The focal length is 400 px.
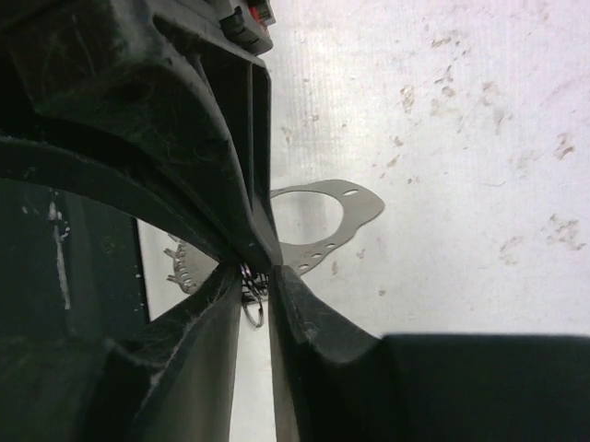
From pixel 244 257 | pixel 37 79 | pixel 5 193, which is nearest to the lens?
pixel 37 79

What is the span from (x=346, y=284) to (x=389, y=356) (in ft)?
1.002

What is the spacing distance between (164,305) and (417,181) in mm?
231

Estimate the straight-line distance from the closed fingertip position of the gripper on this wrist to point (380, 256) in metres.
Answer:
0.206

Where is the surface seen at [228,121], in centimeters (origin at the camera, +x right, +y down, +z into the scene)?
(-2.2, -3.2, 12.7)

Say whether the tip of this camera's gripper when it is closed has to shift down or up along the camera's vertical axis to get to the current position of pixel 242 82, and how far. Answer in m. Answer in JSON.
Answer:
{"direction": "up", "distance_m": 0.061}

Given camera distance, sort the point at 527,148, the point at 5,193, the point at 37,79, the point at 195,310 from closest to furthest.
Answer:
1. the point at 37,79
2. the point at 195,310
3. the point at 5,193
4. the point at 527,148

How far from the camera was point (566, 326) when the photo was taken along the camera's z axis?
35.5 centimetres

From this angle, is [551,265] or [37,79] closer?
[37,79]

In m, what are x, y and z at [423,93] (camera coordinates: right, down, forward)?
(0.101, -0.101, 0.325)

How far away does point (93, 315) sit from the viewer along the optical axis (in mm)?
321

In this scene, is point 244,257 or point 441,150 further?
point 441,150

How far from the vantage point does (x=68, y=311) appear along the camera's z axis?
12.53 inches

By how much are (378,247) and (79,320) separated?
0.256 metres

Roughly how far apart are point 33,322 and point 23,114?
0.318 meters

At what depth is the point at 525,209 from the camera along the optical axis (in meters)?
0.342

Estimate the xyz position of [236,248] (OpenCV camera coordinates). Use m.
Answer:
(-0.020, 0.009, 0.138)

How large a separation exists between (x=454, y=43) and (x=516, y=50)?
1.97 inches

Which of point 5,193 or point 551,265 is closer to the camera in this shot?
point 5,193

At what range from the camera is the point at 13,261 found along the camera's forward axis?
311 millimetres

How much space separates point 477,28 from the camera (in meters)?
0.324

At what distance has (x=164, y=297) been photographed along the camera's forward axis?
32.6 cm

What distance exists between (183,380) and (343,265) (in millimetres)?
274

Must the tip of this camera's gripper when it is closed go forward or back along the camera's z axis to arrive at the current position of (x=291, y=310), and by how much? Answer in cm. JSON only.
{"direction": "back", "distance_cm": 5.3}

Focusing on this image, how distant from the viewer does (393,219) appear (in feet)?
1.094

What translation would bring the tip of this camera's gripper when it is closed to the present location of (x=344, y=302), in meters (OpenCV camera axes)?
(0.056, 0.050, 0.189)

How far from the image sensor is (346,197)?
0.329 metres
